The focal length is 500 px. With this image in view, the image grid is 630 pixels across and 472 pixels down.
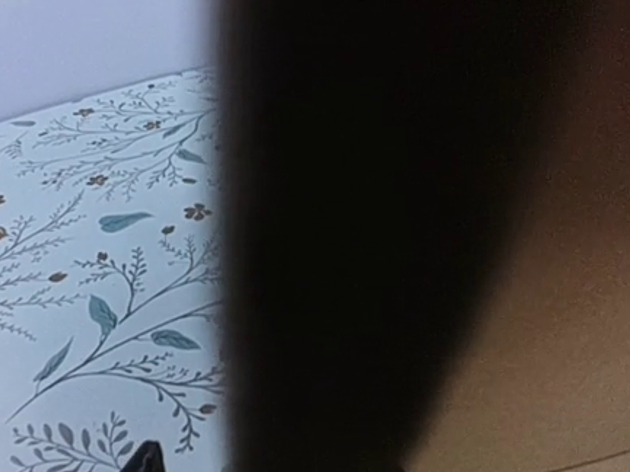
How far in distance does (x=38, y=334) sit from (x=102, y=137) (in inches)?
8.01

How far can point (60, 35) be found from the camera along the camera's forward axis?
38.3cm

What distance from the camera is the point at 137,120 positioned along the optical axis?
38.8 centimetres

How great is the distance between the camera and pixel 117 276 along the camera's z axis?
242 millimetres

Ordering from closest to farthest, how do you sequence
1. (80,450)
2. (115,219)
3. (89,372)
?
(80,450) < (89,372) < (115,219)

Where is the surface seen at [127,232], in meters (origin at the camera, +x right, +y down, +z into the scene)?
(-0.107, -0.002, 0.272)

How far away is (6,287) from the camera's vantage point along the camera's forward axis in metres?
0.225

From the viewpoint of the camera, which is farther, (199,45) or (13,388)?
(199,45)

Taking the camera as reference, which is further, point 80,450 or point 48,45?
point 48,45

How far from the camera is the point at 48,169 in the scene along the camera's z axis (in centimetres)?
31.9

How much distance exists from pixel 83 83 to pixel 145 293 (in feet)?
0.955

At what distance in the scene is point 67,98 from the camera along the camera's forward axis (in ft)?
1.378

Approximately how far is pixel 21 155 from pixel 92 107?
0.317 ft

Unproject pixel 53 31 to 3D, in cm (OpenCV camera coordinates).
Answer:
(-23.2, -18.3, 37.6)

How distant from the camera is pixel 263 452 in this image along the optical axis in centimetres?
17.5

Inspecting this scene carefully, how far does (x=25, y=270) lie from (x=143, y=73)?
0.292 m

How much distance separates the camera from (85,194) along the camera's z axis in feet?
0.975

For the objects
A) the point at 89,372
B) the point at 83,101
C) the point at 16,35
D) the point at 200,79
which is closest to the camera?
the point at 89,372

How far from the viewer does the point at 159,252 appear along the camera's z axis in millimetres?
260

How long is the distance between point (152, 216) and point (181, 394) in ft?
0.423

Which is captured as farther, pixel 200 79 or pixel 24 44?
pixel 200 79

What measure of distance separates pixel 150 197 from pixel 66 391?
14.9 cm

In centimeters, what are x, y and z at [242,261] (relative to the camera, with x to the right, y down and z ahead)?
(-3.8, 1.4, 26.1)
